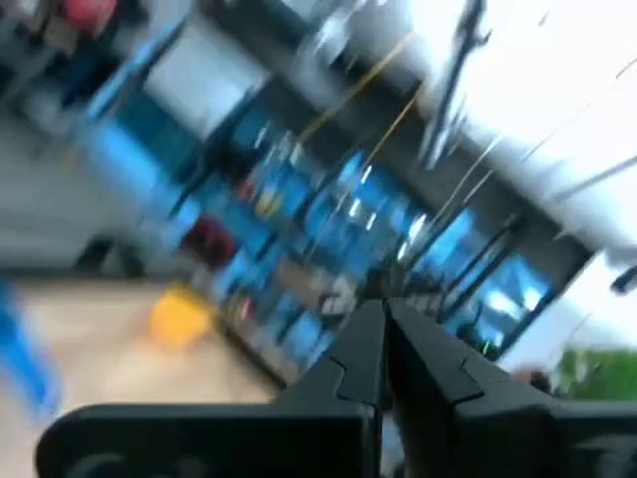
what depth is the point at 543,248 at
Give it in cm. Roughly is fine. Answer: 372
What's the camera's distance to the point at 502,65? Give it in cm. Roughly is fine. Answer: 293
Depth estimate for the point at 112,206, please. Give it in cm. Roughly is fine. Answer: 388
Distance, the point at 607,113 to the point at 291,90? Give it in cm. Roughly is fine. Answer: 259
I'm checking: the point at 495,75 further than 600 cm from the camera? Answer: Nope.
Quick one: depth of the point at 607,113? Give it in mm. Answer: 2640
